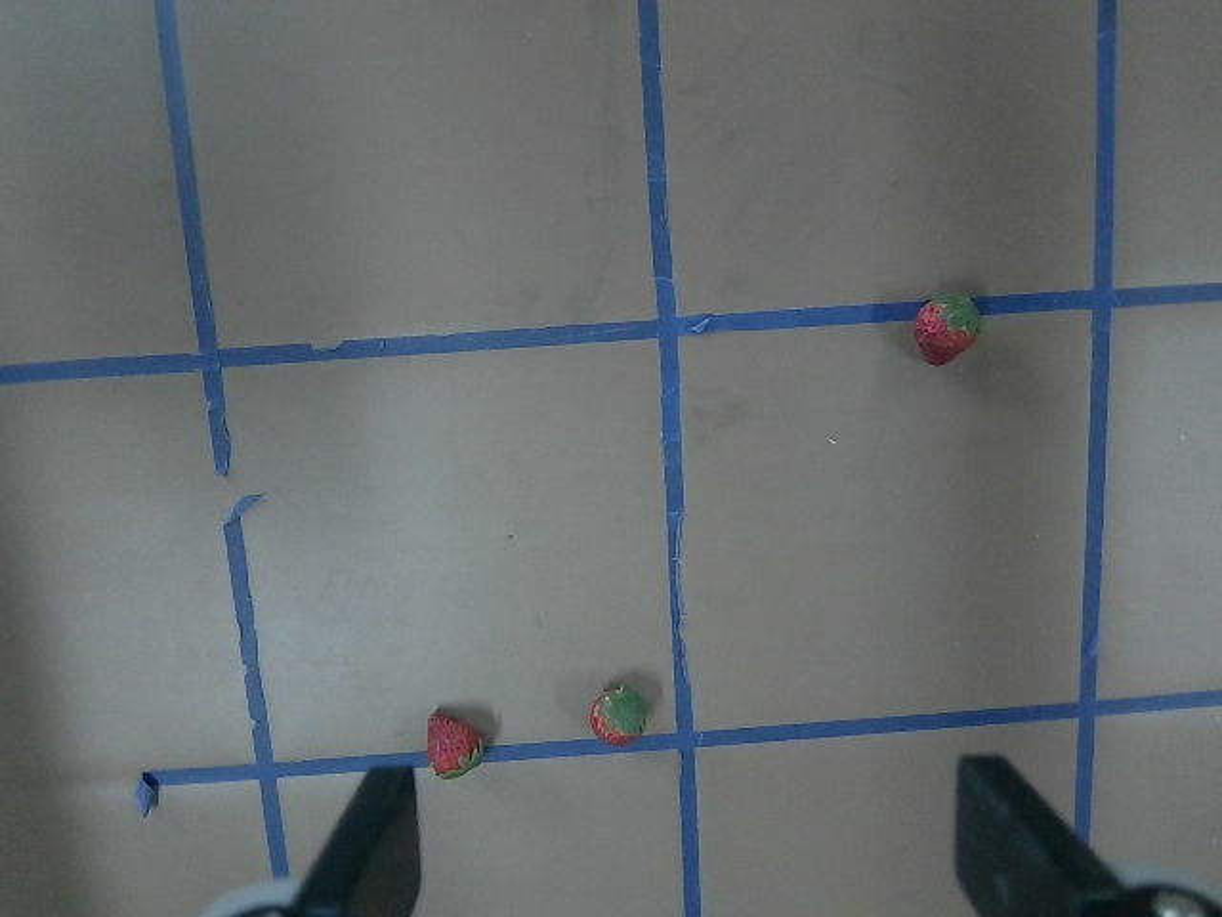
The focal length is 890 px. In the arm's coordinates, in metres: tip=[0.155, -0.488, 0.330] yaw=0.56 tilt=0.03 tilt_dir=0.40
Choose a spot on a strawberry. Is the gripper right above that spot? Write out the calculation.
Strawberry: at (948, 319)
Where the gripper would land: (621, 499)
Error right in the image ~ 0.166 m
Error up in the image ~ 0.093 m
Image right, in the arm's axes = (cos(yaw), sin(yaw)) = (cos(0.56), sin(0.56)) = (0.847, 0.531)
Image up, in the arm's axes = (-sin(yaw), cos(yaw)) = (-0.531, 0.847)
Move = error right * image right + error up * image up = 0.166 * (0.847, 0.531) + 0.093 * (-0.531, 0.847) = (0.091, 0.167) m
Target = tip + move = (0.155, -0.488) + (0.091, 0.167) = (0.246, -0.321) m
Length of the move = sqrt(0.091**2 + 0.167**2) = 0.190 m
Lined up (within 0.02 m)? 0.190 >= 0.02, so no
